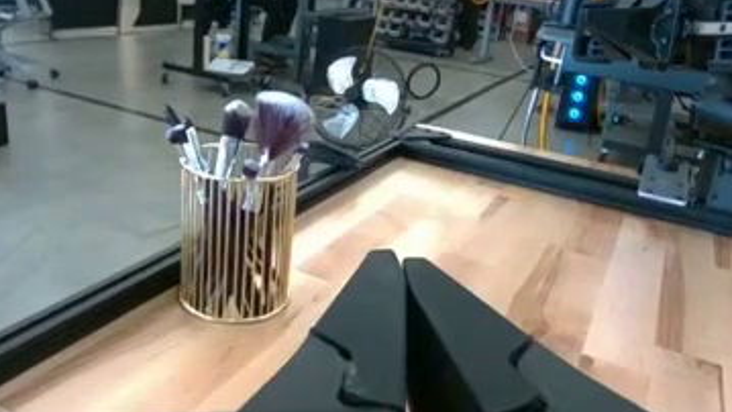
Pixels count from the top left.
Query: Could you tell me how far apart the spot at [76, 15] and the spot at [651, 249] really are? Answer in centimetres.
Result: around 387.0 cm
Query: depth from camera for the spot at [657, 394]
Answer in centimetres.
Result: around 34.0 cm
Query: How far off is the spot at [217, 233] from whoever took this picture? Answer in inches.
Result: around 14.6 in
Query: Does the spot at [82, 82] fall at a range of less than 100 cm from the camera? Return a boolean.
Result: false
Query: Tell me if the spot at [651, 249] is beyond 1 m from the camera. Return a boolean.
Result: false
